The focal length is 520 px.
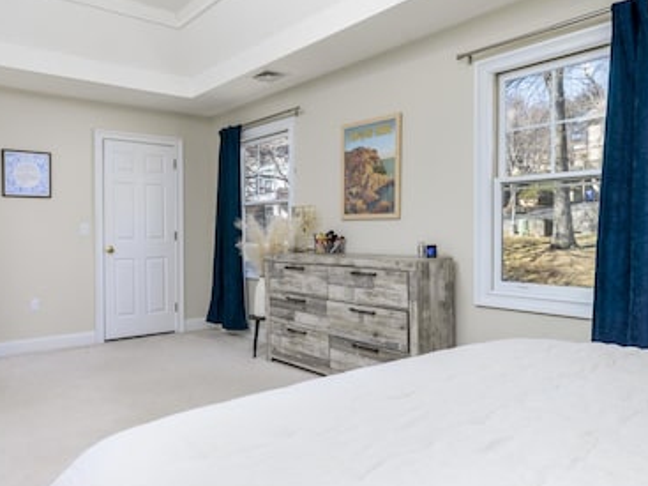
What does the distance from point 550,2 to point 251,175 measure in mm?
2961

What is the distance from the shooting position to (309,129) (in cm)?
457

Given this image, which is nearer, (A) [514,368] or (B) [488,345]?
(A) [514,368]

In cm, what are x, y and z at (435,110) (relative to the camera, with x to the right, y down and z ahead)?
(71, -89, 368)

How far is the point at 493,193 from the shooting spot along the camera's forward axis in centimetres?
344

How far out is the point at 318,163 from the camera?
4.50 metres

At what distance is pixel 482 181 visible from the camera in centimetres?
345

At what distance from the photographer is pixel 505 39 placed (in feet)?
10.9

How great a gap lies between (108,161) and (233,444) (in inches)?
182

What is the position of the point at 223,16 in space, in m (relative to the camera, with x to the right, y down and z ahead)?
(-0.81, -1.80, 4.08)

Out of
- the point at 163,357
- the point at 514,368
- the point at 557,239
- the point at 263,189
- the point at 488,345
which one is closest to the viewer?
the point at 514,368

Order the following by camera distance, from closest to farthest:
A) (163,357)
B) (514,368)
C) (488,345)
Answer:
(514,368) → (488,345) → (163,357)

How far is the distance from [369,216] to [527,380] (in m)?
2.70

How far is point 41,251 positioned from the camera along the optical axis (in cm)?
450

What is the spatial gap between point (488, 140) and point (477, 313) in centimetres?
107

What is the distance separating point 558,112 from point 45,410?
3484 mm

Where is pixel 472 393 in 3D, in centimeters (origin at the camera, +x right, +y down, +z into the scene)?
(34, 35, 133)

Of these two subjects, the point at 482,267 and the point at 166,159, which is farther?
the point at 166,159

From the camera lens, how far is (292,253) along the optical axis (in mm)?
4274

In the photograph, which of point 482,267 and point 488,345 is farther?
point 482,267

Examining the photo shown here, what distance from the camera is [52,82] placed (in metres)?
4.16

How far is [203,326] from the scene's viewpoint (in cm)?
568

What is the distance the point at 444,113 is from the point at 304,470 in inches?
124
